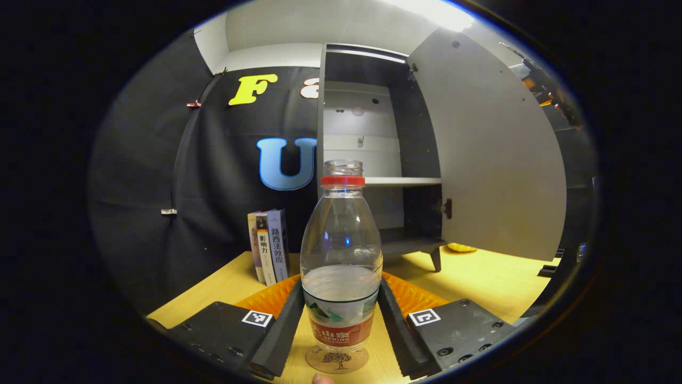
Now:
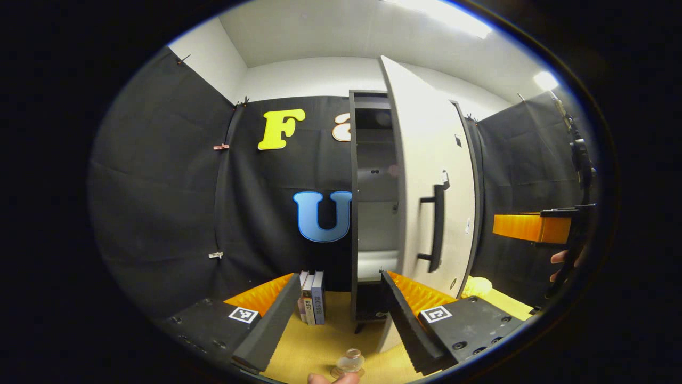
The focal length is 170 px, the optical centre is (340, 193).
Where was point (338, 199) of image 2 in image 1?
[302, 145]
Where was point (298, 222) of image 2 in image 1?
[259, 168]
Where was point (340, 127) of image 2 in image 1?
[309, 87]
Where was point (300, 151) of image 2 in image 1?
[268, 105]
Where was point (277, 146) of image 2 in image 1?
[247, 102]
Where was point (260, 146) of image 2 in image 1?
[231, 102]
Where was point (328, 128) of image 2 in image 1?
[297, 88]
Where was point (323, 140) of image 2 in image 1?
[291, 96]
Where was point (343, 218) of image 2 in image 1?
[307, 165]
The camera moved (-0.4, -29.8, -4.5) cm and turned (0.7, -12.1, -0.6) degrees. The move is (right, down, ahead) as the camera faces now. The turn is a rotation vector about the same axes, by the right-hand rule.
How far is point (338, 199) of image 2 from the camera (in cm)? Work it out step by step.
Same point in image 1: (302, 145)
Lens distortion: too large to triangulate
Depth by eye ≈ 87.9 cm
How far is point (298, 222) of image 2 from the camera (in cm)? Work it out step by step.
Same point in image 1: (259, 168)
Lens distortion: too large to triangulate
Depth by eye ≈ 87.7 cm
